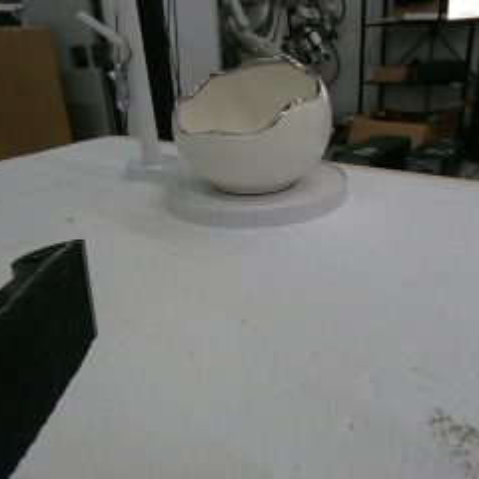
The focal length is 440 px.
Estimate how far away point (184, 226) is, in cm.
34.8
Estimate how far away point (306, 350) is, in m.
0.201
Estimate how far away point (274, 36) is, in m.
2.486
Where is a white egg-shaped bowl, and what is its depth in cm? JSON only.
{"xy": [254, 114], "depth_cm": 40.5}
